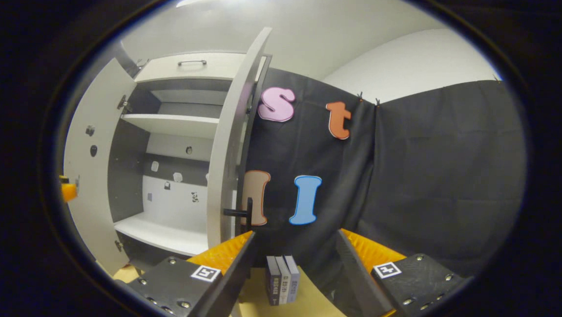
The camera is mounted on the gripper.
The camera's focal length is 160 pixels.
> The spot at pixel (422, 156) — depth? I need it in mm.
It's roughly 485 millimetres from the lens.
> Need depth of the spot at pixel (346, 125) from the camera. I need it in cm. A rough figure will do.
79 centimetres, roughly.
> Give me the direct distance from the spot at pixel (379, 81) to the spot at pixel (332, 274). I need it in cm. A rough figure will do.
About 167 centimetres apart.
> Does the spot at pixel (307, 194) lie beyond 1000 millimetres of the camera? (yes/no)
no
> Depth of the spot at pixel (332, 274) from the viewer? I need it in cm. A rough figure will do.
Approximately 79 centimetres.
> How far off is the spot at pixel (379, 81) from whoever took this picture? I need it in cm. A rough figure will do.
Roughly 85 centimetres.
